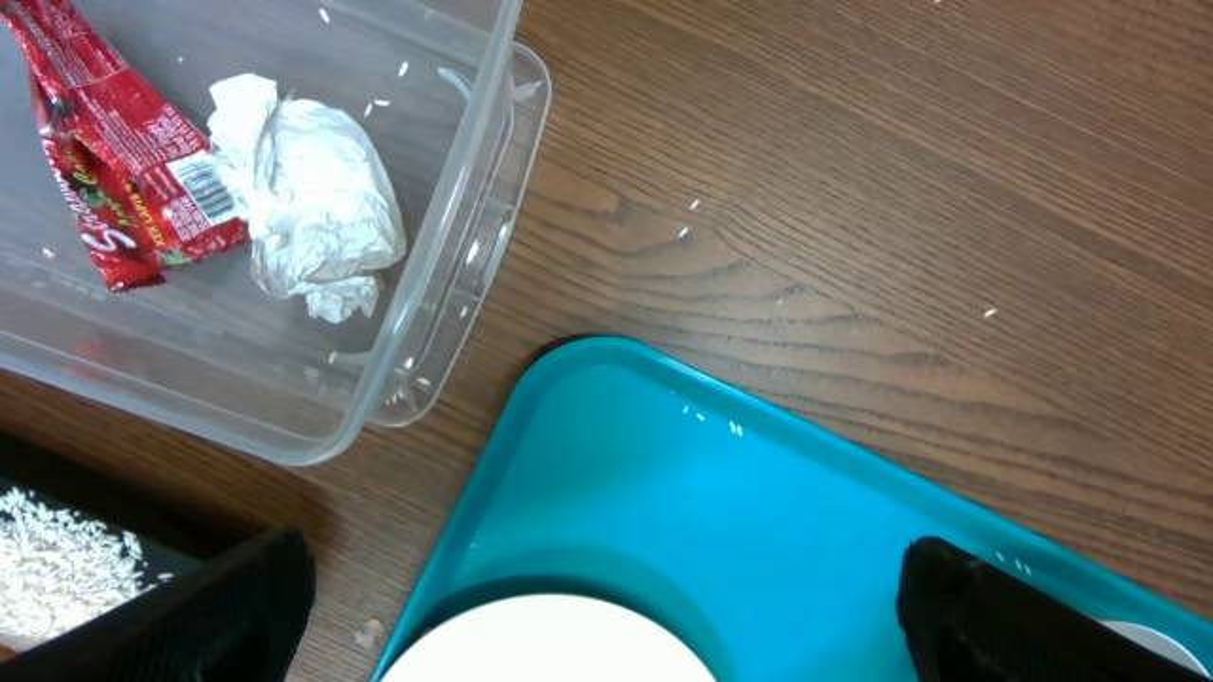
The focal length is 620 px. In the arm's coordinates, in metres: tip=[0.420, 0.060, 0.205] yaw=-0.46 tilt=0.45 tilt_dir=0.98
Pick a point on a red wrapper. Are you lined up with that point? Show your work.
Red wrapper: at (127, 150)
Where the gripper would land: (579, 406)
Error right in the picture ≈ -0.179 m
Error up in the picture ≈ 0.105 m
Picture right, in the arm's axes = (cos(yaw), sin(yaw)) = (cos(-0.46), sin(-0.46)) = (0.896, -0.444)
Picture up, in the arm's axes = (-sin(yaw), cos(yaw)) = (0.444, 0.896)
Move = error right × picture right + error up × picture up = -0.179 × (0.896, -0.444) + 0.105 × (0.444, 0.896) = (-0.114, 0.174) m
Goal = tip + move = (0.420, 0.060) + (-0.114, 0.174) = (0.306, 0.234) m
Length of the move = √((-0.114)² + 0.174²) = 0.208 m
Lined up (within 0.02 m)? 0.208 ≥ 0.02, so no
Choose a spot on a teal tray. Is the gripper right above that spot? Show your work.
Teal tray: at (664, 499)
Where the gripper would land: (579, 406)
Error right in the picture ≈ 0.042 m
Error up in the picture ≈ -0.046 m
Picture right, in the arm's axes = (cos(yaw), sin(yaw)) = (cos(-0.46), sin(-0.46)) = (0.896, -0.444)
Picture up, in the arm's axes = (-sin(yaw), cos(yaw)) = (0.444, 0.896)
Move = error right × picture right + error up × picture up = 0.042 × (0.896, -0.444) + (-0.046) × (0.444, 0.896) = (0.017, -0.060) m
Goal = tip + move = (0.420, 0.060) + (0.017, -0.060) = (0.437, 0.000) m
Length of the move = √(0.017² + (-0.060)²) = 0.062 m
Lined up (within 0.02 m)? 0.062 ≥ 0.02, so no
